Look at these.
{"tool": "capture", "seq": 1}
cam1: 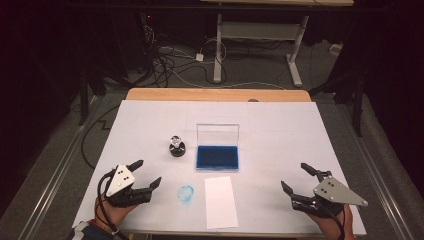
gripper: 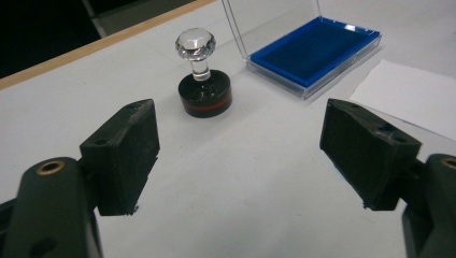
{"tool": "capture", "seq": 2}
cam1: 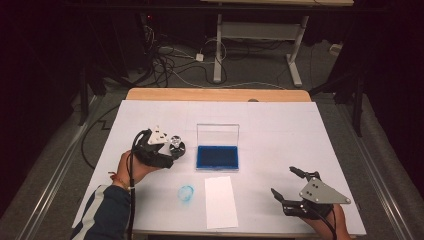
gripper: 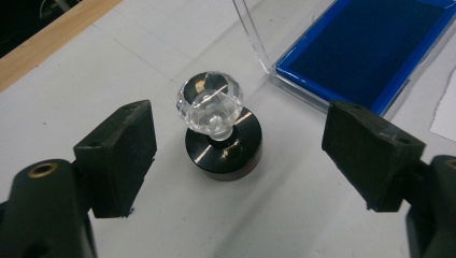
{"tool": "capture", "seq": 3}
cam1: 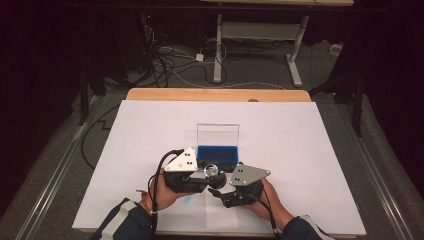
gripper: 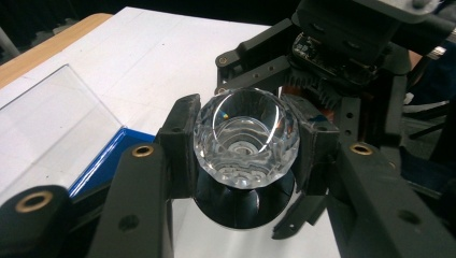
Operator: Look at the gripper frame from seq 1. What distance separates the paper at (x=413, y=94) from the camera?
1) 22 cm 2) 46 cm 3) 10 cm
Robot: 1) 22 cm
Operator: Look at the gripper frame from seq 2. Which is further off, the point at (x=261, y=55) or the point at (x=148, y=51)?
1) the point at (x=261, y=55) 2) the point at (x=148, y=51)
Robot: 2) the point at (x=148, y=51)
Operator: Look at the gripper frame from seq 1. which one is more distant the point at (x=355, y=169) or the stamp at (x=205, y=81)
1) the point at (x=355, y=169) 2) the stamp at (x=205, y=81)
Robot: 2) the stamp at (x=205, y=81)
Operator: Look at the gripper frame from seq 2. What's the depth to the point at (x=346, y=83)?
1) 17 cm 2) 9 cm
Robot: 1) 17 cm
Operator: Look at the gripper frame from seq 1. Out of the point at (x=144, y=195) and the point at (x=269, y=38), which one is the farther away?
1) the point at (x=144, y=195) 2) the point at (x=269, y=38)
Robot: 2) the point at (x=269, y=38)
